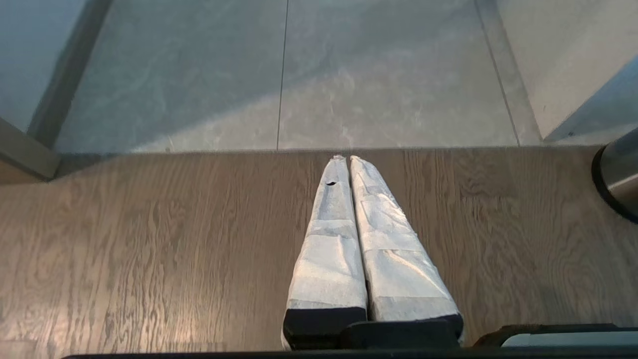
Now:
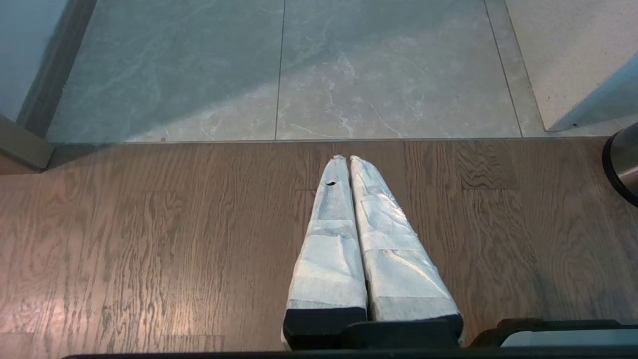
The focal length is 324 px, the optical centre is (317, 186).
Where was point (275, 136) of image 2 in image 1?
[277, 146]
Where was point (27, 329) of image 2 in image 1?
[30, 336]
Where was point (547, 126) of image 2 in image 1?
[543, 135]
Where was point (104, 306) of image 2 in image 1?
[108, 313]
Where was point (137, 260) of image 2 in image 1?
[140, 268]
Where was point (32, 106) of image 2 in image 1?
[41, 117]
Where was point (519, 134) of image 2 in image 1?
[516, 143]
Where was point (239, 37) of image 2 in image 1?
[242, 51]
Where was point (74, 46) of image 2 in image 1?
[83, 60]
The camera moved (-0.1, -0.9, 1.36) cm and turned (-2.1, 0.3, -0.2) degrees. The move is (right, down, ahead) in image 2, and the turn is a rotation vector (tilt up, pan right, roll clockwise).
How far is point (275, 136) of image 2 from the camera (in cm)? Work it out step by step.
Same point in image 1: (277, 146)
Lens distortion: small
Without the rotation = (277, 146) rotated by (2.1, -0.3, 0.2) degrees = (275, 134)
Parallax in y = 134 - 136 = -2 px, too small to triangulate
Depth by eye ~ 83.2 cm
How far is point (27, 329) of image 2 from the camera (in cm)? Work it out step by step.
Same point in image 1: (30, 336)
Lens distortion: small
Without the rotation = (30, 336) rotated by (2.1, -0.3, 0.2) degrees = (31, 321)
Parallax in y = 321 - 329 = -8 px, too small to triangulate
Depth by eye ~ 67.5 cm
